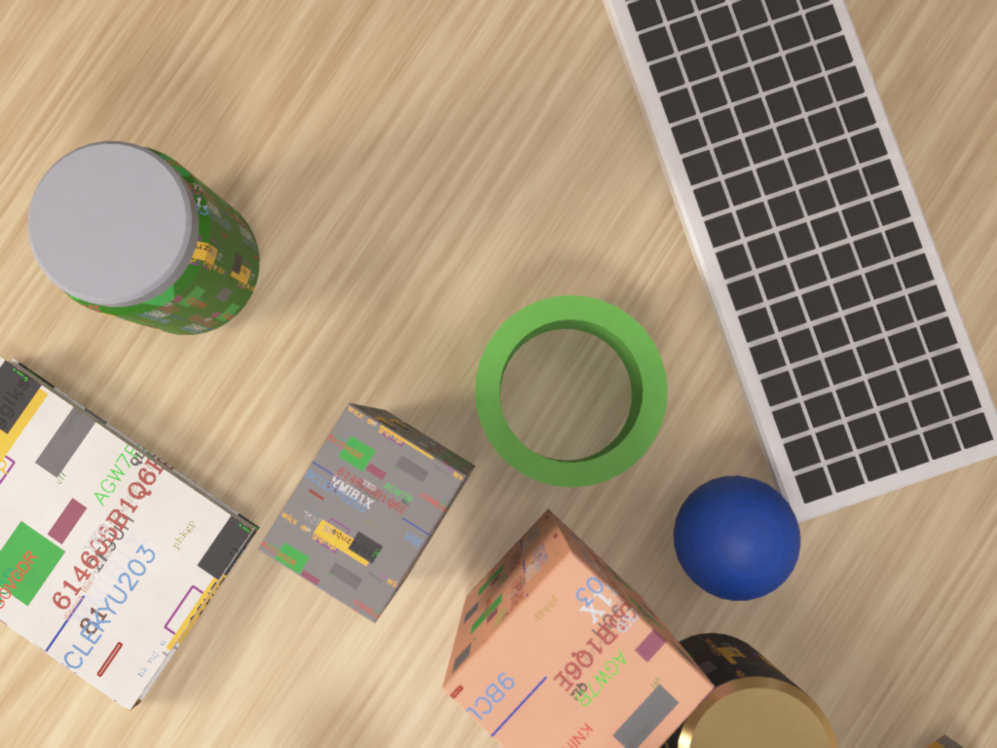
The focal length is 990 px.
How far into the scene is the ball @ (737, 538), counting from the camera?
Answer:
19.7 inches
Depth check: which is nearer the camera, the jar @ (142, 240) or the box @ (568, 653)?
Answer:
the box
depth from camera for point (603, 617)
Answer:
14.2 inches
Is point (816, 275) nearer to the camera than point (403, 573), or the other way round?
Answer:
point (403, 573)
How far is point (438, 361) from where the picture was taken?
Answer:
22.6 inches
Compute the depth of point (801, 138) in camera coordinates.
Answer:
22.1 inches
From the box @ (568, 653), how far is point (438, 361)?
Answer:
9.7 inches
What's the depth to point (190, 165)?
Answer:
22.9 inches
